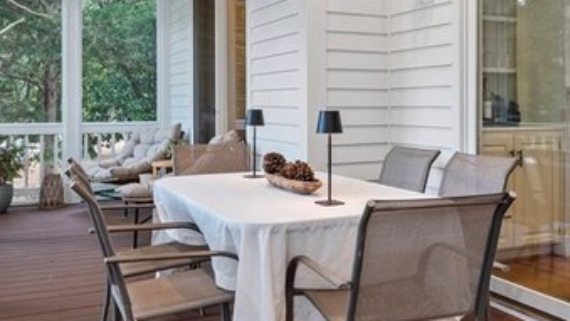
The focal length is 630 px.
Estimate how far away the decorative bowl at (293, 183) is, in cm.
306.5
